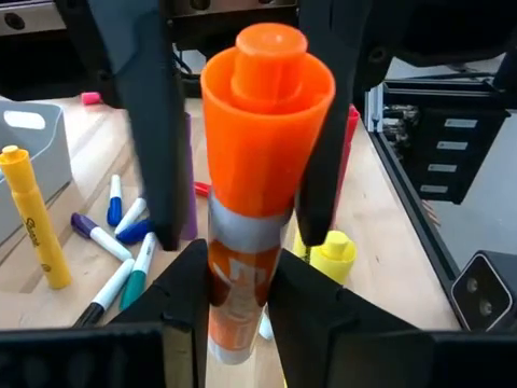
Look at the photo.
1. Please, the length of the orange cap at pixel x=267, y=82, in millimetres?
I'd guess 32 millimetres.
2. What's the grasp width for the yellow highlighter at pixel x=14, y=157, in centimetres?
I'd estimate 1.7 centimetres.
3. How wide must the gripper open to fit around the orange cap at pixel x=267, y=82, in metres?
That'd be about 0.019 metres.
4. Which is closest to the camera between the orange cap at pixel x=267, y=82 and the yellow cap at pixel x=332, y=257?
Closer: the orange cap
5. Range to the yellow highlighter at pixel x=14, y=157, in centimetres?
Looks like 21.4 centimetres.
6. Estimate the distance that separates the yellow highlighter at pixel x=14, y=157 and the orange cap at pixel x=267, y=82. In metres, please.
Straight line: 0.209 metres.
